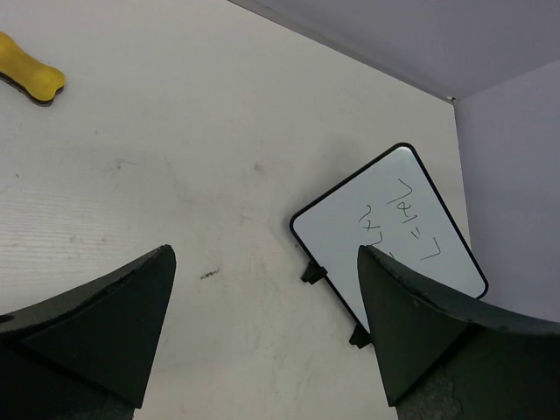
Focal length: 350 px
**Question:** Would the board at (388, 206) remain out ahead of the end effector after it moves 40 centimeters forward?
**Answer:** no

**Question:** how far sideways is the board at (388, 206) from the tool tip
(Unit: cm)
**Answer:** right: 16.2

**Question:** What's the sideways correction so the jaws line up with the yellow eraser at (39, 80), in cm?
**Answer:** left: 23.7

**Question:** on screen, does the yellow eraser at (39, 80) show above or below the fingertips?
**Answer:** above

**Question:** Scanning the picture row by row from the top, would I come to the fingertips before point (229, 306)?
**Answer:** yes

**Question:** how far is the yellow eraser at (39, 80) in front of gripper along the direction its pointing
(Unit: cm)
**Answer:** 23.3

